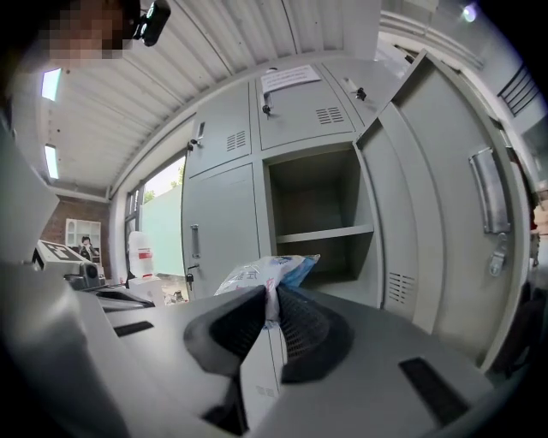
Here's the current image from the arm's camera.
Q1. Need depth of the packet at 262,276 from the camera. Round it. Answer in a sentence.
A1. In this image, the depth of the packet at 262,276 is roughly 5 inches.

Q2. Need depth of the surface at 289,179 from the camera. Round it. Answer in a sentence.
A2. In this image, the depth of the surface at 289,179 is roughly 20 inches.

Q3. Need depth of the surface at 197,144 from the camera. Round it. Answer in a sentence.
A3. In this image, the depth of the surface at 197,144 is roughly 16 inches.

